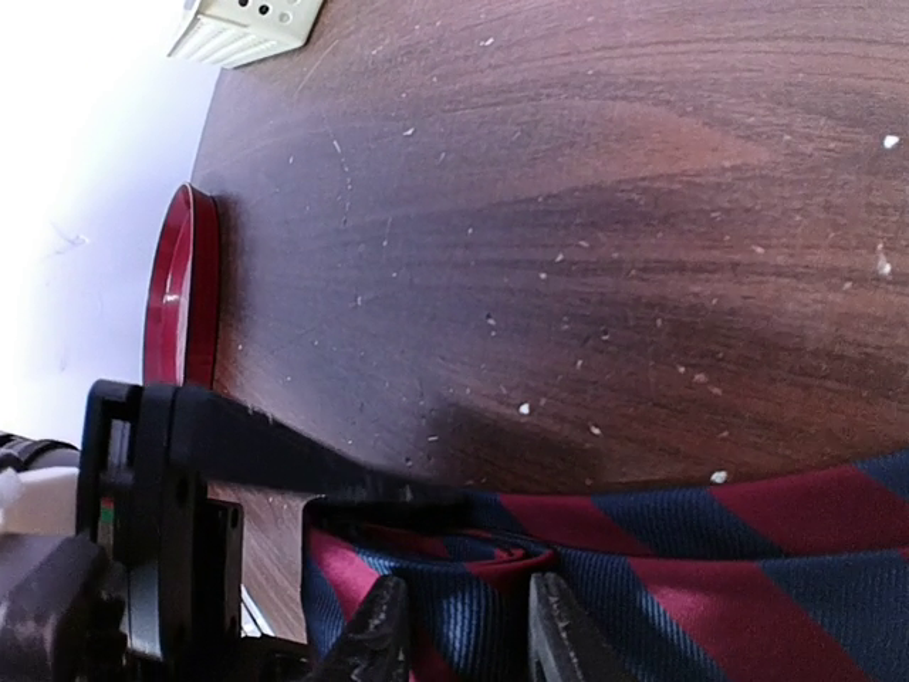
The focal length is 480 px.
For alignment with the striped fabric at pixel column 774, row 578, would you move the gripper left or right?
right
